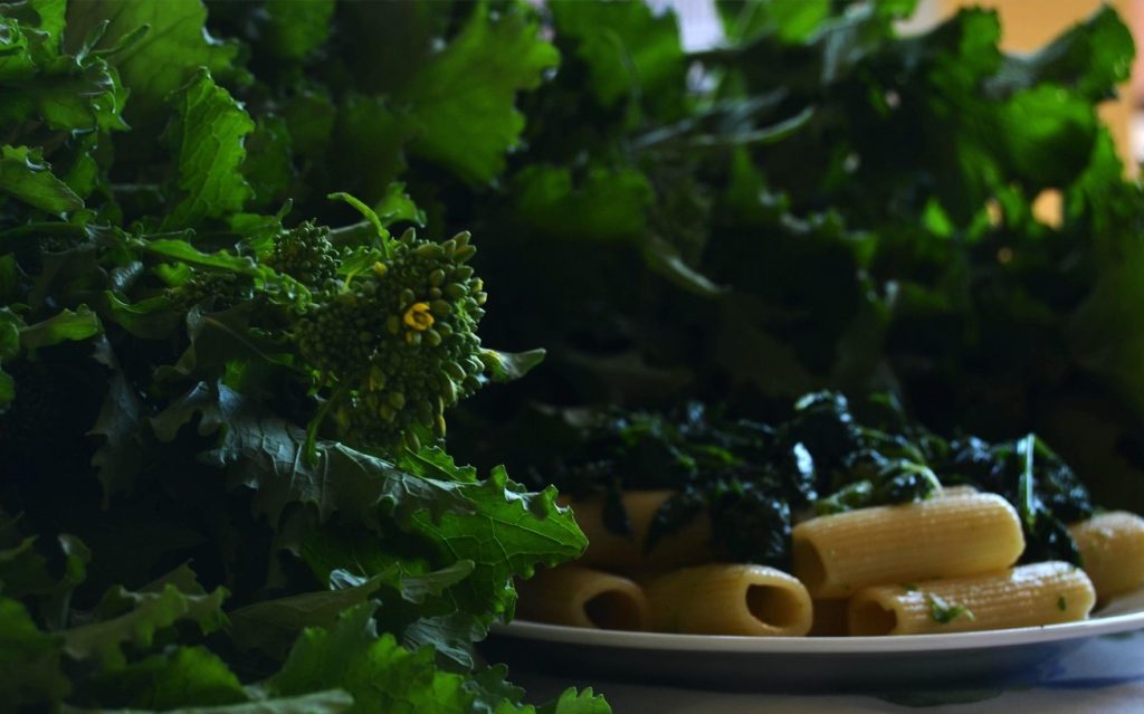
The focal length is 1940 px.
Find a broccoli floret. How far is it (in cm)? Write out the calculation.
Location: (399, 341)
Endpoints: (346, 439), (461, 234)
Apparent size = sqrt((461 - 346)**2 + (439 - 234)**2) = 235 px
Real size ~ 3.6 cm
Depth = focal length * real size / apparent size = 1940 * 3.6 / 235 = 29.7 cm
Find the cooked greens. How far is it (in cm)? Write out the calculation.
Location: (806, 474)
Endpoints: (522, 465), (1085, 487)
Apparent size = sqrt((1085 - 522)**2 + (487 - 465)**2) = 563 px
Real size ~ 12.0 cm
Depth = focal length * real size / apparent size = 1940 * 12.0 / 563 = 41.3 cm
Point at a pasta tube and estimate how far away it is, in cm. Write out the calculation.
Location: (975, 603)
Endpoints: (850, 615), (1093, 589)
Apparent size = sqrt((1093 - 850)**2 + (615 - 589)**2) = 244 px
Real size ~ 4.8 cm
Depth = focal length * real size / apparent size = 1940 * 4.8 / 244 = 38.2 cm
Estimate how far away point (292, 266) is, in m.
0.315
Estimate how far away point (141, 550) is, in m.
0.315
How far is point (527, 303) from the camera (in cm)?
47.3
